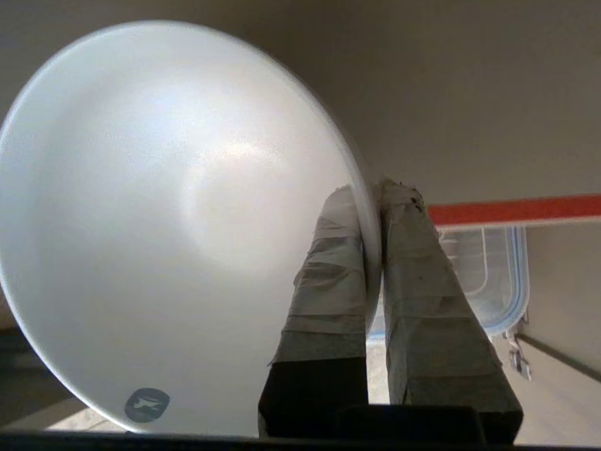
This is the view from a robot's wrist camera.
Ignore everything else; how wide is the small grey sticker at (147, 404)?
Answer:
1.2 cm.
